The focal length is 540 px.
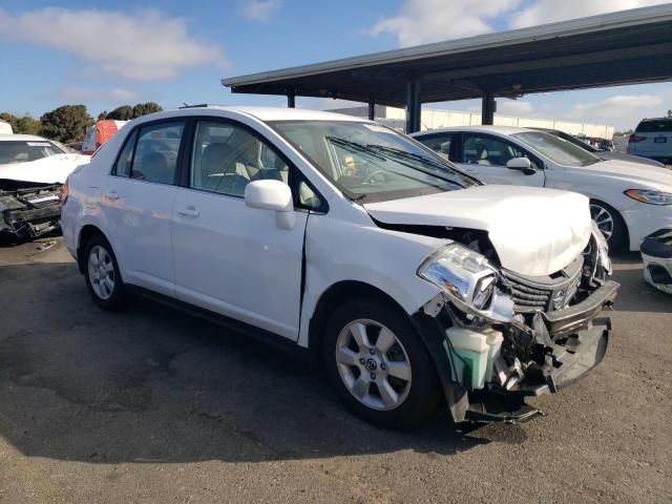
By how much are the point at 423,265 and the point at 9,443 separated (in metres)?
2.42

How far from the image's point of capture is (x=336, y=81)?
20.4 m

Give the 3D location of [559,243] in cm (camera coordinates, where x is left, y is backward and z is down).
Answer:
(-125, -301, -5)

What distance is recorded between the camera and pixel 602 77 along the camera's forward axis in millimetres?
19719

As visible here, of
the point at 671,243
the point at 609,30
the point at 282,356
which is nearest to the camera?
the point at 282,356

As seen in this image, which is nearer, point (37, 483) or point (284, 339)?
point (37, 483)

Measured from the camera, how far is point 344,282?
291 centimetres

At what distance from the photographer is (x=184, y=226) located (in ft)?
12.6

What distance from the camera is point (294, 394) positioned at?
11.1 ft

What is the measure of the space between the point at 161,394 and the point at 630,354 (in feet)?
10.8

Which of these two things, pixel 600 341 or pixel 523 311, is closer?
pixel 523 311

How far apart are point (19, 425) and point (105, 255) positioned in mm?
2027

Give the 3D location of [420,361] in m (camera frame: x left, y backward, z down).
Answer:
(-0.42, -2.65, 0.54)

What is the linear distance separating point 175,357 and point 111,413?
823mm

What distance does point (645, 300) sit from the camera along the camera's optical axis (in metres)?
5.07

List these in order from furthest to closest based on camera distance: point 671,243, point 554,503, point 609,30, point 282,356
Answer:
1. point 609,30
2. point 671,243
3. point 282,356
4. point 554,503

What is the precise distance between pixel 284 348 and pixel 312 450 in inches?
28.5

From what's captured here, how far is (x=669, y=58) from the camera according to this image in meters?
16.2

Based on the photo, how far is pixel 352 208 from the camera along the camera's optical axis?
3.00 metres

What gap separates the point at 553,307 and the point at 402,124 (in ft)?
108

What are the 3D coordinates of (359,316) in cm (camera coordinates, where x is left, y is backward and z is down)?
(-13, -286, 34)

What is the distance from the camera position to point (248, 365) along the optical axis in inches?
150

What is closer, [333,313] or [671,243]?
[333,313]
